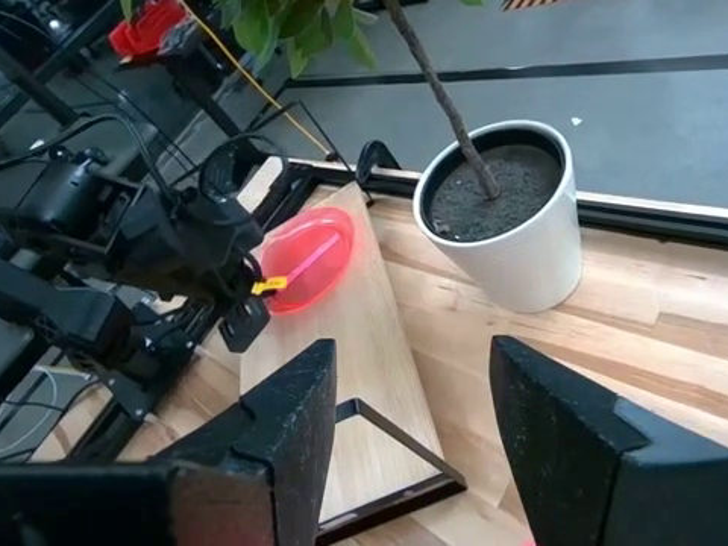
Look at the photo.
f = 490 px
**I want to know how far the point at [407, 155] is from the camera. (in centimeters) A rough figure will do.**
Approx. 223 cm.

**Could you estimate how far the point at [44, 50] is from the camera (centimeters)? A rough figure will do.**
Approx. 316 cm.

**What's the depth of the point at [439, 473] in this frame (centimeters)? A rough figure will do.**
Approx. 38 cm.

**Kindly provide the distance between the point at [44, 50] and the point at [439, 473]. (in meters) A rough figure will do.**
Approx. 3.84 m.

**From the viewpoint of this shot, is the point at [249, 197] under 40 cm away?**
No.

